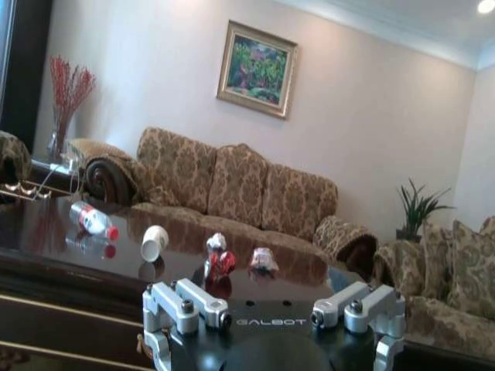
The maximum extent of the bottle @ (83, 214) is roughly 0.21 metres.
The direct distance between the white paper cup @ (155, 239) and the bottle @ (83, 214) works out to 0.33 metres.
